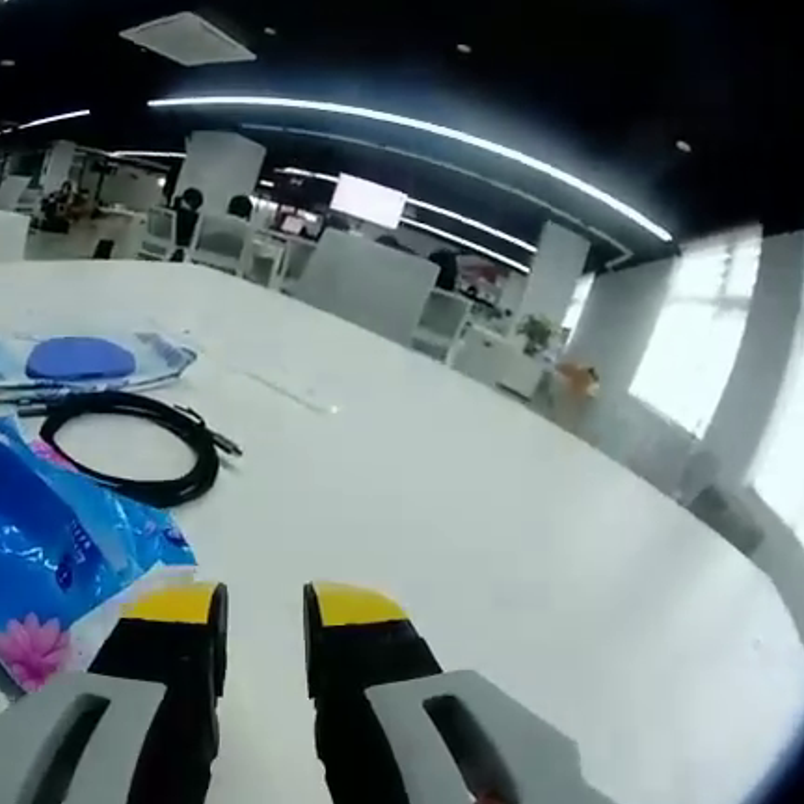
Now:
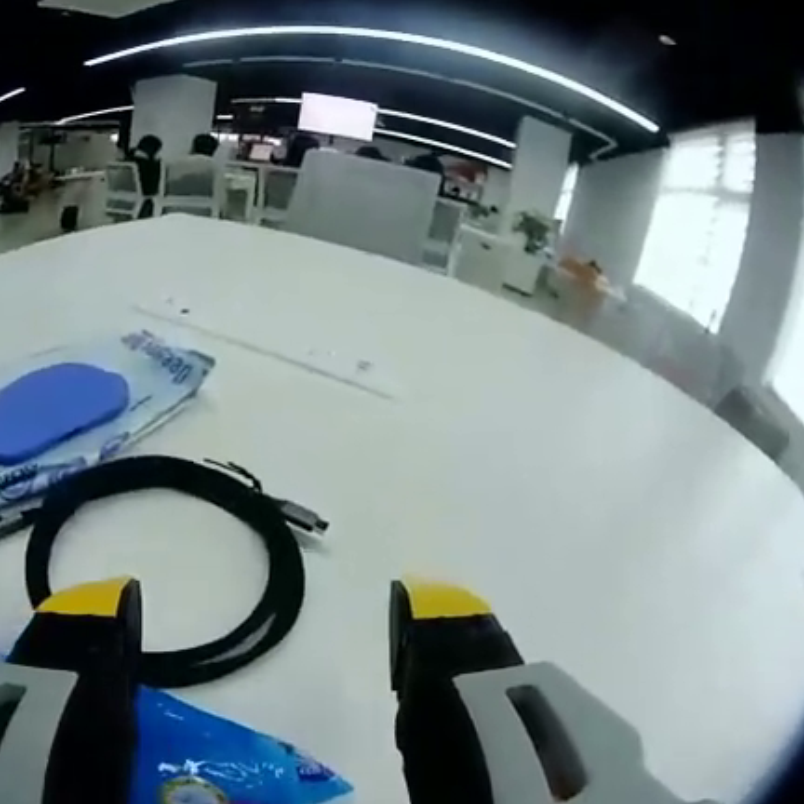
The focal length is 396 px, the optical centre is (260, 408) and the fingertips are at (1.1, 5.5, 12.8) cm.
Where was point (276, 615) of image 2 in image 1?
[192, 485]
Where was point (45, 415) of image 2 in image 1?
[74, 361]
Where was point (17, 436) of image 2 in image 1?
[52, 367]
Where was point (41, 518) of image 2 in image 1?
[56, 412]
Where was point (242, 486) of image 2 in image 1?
[192, 422]
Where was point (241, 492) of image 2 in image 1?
[190, 425]
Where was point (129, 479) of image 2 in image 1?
[119, 405]
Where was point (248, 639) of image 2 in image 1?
[172, 490]
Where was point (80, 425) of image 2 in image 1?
[98, 371]
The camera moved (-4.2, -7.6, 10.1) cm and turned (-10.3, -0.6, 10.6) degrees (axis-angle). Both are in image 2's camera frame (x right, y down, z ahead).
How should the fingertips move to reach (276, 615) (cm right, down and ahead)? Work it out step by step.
In image 1: (192, 485)
Lens distortion: too large to triangulate
Depth: about 15.3 cm
Right of the camera: about 0.7 cm
Down from the camera: about 8.8 cm
Offset = (right, down, depth) - fingertips = (0.7, 8.8, 15.3) - (1.1, 5.5, 12.8) = (-0.4, 3.3, 2.5) cm
If I closed now, would that point be between the fingertips? no
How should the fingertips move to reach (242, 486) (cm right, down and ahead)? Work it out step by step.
In image 1: (192, 422)
Lens distortion: small
Corrected for the turn = (192, 422) rotated by (10.3, 0.6, -10.6) degrees = (193, 363)
Parallax in y = 363 - 486 = -123 px
Pixels from centre = 363 - 408 = -45 px
Depth = (focal length * move down - pixels from centre * move ahead) / parallax = (396 * (-7.6) - (-45) * 10.1) / (-123) = (-3009.6 - (-454.5)) / (-123) = -2555.1 / (-123) = 20.8 cm
Right of the camera = (x - centre x) * depth / focal length = (242 - 260) * 20.8 / 396 = -0.9 cm
Down from the camera = (y - centre y) * depth / focal length = (486 - 408) * 20.8 / 396 = 4.1 cm
Offset = (right, down, depth) - fingertips = (-0.9, 4.1, 20.8) - (1.1, 5.5, 12.8) = (-2.0, -1.4, 8.0) cm
If I closed now, would that point be between the fingertips? no
